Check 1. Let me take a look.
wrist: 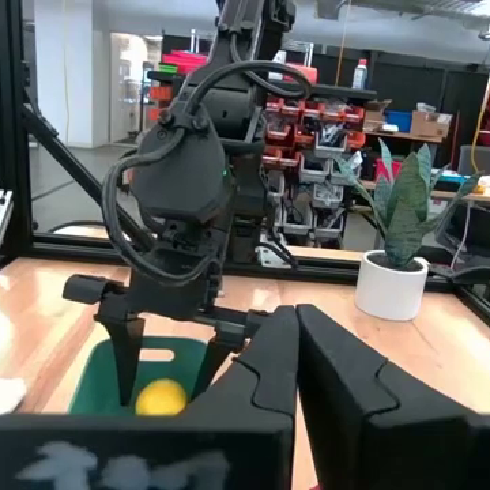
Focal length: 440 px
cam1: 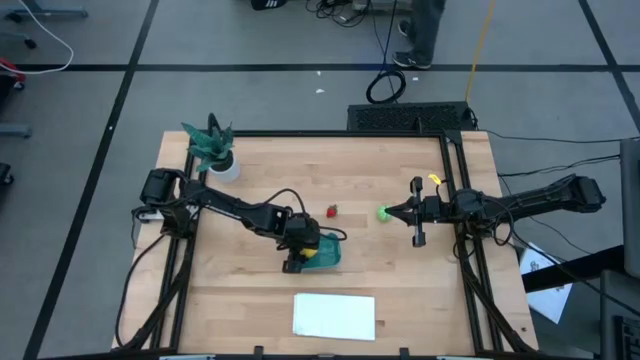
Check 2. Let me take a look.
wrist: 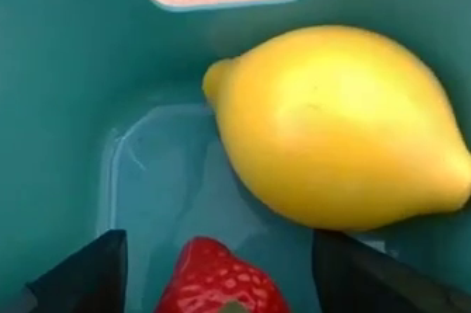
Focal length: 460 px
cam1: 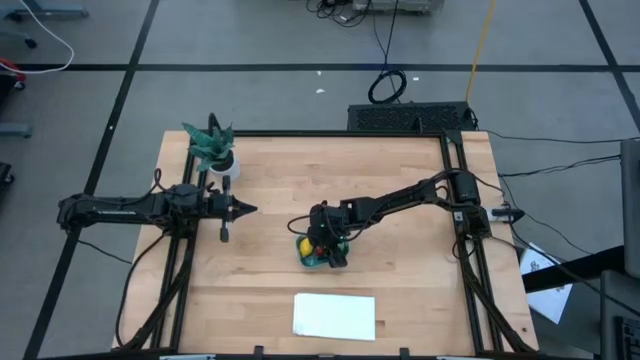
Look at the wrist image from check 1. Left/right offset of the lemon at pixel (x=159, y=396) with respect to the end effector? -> 0.086m to the left
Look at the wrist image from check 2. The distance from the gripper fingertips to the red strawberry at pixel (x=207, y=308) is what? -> 0.019m
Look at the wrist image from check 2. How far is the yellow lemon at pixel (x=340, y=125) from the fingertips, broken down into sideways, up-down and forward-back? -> 0.021m to the right, 0.033m up, 0.013m back
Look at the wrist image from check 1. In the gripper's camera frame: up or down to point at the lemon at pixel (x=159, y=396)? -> down
